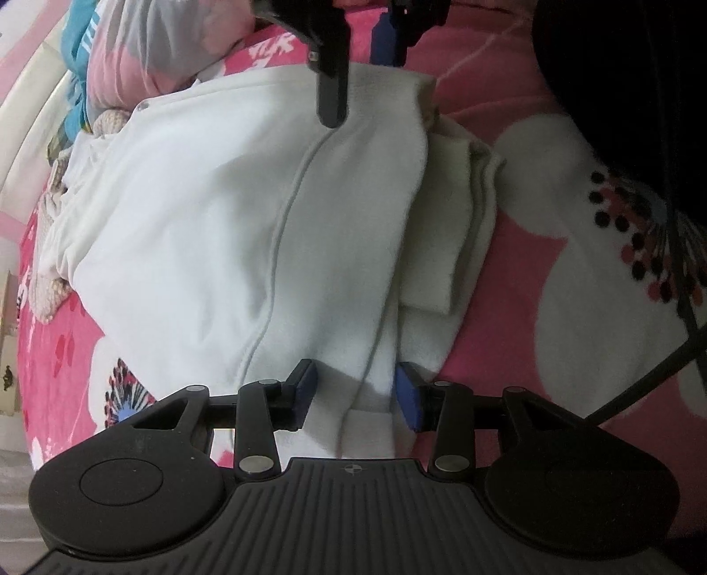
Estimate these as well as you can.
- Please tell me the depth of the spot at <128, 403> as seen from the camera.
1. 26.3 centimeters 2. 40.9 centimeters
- 1. 26.3 centimeters
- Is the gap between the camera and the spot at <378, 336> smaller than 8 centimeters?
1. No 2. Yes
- 1. No
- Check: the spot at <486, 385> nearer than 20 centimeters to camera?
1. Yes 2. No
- 1. Yes
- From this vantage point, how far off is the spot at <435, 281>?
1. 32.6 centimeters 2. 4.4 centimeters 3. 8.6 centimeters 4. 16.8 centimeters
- 4. 16.8 centimeters
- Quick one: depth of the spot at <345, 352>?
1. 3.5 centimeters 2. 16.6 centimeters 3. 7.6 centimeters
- 2. 16.6 centimeters
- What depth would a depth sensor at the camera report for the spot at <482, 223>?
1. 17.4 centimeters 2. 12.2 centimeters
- 1. 17.4 centimeters
